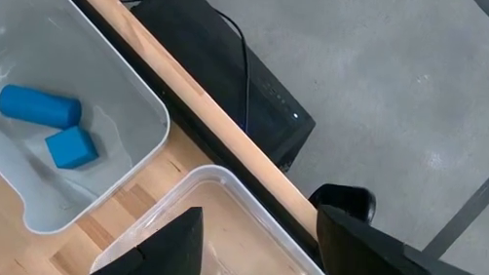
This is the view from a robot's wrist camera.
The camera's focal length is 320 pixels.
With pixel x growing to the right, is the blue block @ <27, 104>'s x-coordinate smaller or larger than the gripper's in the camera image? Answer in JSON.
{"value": "smaller"}
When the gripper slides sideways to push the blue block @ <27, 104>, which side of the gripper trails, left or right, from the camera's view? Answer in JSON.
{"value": "right"}
